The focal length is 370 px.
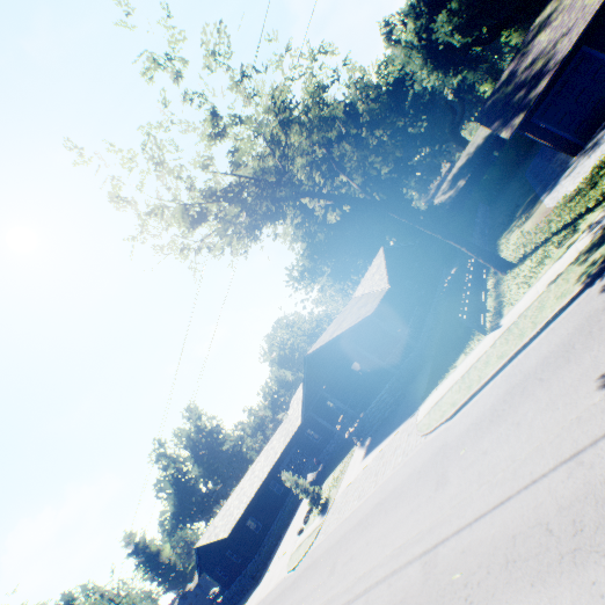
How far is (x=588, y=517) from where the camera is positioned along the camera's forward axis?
5.77m

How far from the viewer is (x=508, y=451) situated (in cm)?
891

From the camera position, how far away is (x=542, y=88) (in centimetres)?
1862

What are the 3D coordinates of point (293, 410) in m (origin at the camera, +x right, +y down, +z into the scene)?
(-0.89, 11.67, 39.21)

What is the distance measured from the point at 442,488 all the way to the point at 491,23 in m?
51.9

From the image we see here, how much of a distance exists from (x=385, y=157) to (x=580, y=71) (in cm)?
1002

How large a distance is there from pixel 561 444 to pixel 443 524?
3.99 meters

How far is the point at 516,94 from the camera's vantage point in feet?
69.1

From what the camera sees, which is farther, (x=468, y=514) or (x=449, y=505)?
(x=449, y=505)

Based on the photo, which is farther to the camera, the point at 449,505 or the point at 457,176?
the point at 457,176

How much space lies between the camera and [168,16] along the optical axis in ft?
45.1

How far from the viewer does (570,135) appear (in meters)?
19.9

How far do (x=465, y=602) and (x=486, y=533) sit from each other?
1.37 metres

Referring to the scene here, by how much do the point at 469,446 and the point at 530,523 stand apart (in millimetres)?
4157

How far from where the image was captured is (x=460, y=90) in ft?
259

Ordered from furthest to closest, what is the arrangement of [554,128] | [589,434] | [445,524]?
[554,128] → [445,524] → [589,434]

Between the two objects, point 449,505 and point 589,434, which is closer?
point 589,434

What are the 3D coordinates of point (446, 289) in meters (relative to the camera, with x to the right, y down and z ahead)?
(12.21, -1.04, 31.56)

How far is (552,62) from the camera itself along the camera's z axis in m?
18.8

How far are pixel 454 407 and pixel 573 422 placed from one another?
639 centimetres

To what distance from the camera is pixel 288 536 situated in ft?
106

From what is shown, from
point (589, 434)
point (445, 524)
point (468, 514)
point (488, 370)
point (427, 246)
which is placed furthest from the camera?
point (427, 246)

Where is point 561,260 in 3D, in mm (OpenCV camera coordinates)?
(8914, -1420, 12945)
